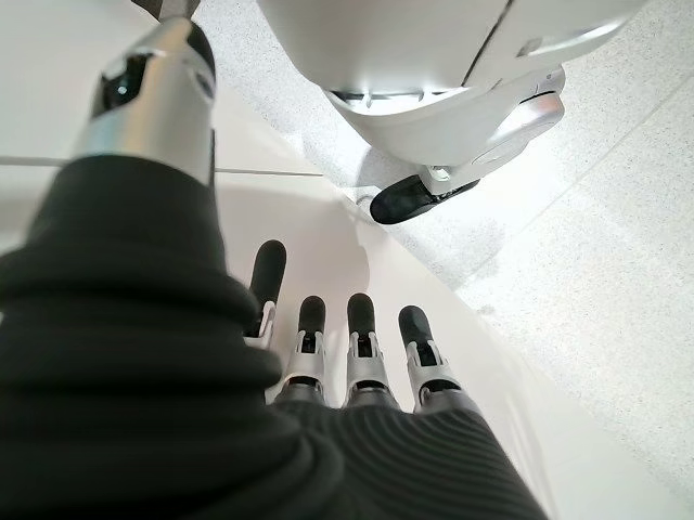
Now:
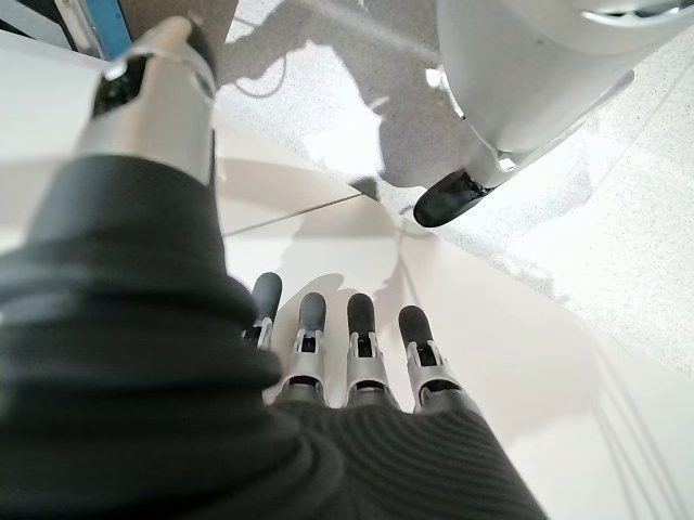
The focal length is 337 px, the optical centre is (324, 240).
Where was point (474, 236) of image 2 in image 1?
[420, 240]
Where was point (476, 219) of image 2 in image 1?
[426, 224]
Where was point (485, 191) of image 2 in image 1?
[439, 199]
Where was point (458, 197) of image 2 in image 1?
[413, 200]
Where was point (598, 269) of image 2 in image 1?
[521, 291]
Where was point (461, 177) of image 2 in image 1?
[417, 181]
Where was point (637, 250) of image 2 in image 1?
[557, 281]
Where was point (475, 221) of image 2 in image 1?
[424, 226]
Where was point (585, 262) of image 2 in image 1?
[511, 283]
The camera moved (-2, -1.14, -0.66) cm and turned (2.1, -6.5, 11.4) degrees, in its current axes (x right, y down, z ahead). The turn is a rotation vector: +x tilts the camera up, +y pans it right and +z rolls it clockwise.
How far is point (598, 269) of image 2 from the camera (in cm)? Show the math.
Match in image 1: (521, 291)
Lens distortion: too large to triangulate
Depth ≈ 53.3 cm
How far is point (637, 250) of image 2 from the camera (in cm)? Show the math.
Match in image 1: (557, 281)
Lens distortion: too large to triangulate
Depth ≈ 51.7 cm
